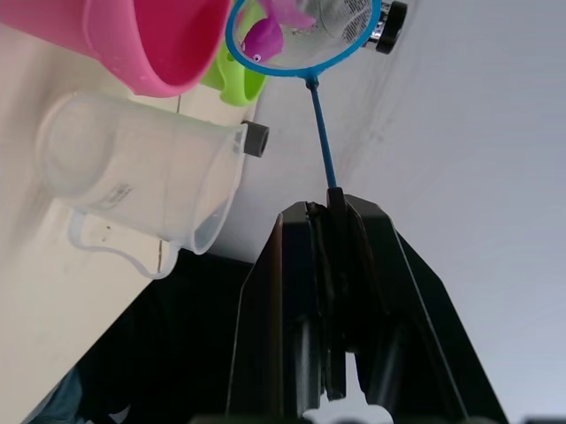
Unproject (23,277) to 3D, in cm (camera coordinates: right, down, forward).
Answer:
(-18.8, 5.0, 24.5)

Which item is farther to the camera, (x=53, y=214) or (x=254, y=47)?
(x=53, y=214)

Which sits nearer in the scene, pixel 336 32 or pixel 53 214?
pixel 336 32

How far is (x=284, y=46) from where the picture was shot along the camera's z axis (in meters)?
0.169

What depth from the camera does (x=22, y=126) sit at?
0.202 metres

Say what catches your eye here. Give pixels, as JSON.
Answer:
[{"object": "pink fish", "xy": [263, 36]}]

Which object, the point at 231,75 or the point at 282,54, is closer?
the point at 282,54

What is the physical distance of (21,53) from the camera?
0.585ft

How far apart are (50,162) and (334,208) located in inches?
8.76

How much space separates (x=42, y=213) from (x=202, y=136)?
0.428ft

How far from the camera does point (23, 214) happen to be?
0.226 meters

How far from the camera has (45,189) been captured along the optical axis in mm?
237

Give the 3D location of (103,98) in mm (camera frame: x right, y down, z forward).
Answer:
(-123, -76, 235)

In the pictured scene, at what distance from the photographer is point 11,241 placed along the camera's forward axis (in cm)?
22.4

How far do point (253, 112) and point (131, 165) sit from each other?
19.77 inches

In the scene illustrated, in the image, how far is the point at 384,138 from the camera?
69.8cm

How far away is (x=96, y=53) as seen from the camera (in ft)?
0.501
